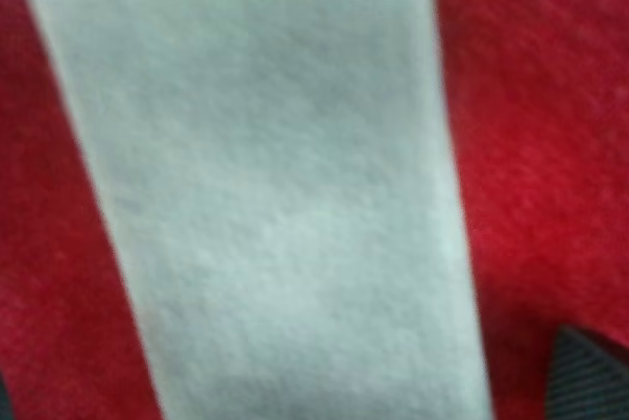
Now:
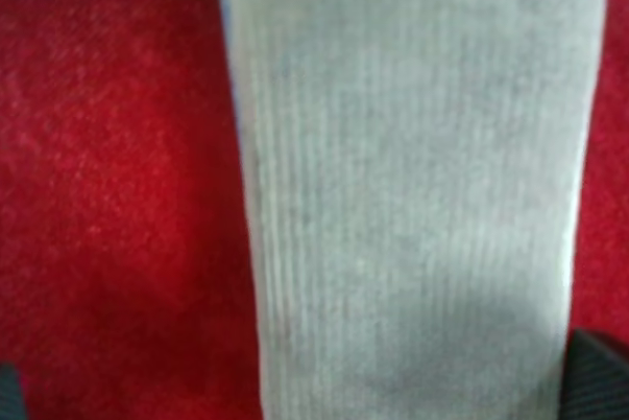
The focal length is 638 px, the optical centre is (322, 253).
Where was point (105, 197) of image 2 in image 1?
[64, 220]
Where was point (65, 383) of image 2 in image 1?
[75, 397]
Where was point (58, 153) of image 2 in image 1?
[17, 185]
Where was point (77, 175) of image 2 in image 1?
[37, 202]
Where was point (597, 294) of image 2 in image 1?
[598, 259]
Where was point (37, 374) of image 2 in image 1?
[51, 389]
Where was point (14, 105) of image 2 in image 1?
out of view
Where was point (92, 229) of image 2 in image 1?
[61, 251]
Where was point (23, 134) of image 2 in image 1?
out of view
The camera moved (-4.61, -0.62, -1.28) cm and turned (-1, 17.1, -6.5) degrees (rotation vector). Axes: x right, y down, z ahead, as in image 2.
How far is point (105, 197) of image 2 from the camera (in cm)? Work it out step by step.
Same point in image 1: (64, 220)
Lens distortion: small
With the camera's turn undone = (64, 220) rotated by (1, -17.1, 6.5) degrees = (-189, 154)
Shift in x = -189 - 105 = -294 px
Pixels from centre = -189 - 322 = -511 px
Depth = (focal length · move right - pixels from centre · move ahead) / shift = (638 · (-4.61) - (-511) · (-1.28)) / (-294) = (-2941.18 - 654.08) / (-294) = -3595.26 / (-294) = 12.2 cm
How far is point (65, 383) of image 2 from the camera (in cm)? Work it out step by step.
Same point in image 1: (75, 397)
Lens distortion: small
With the camera's turn undone = (75, 397) rotated by (1, -17.1, 6.5) degrees = (-198, 365)
Shift in x = -198 - 65 = -263 px
Pixels from centre = -198 - 322 = -520 px
Depth = (focal length · move right - pixels from centre · move ahead) / shift = (638 · (-4.61) - (-520) · (-1.28)) / (-263) = (-2941.18 - 665.6) / (-263) = -3606.78 / (-263) = 13.7 cm
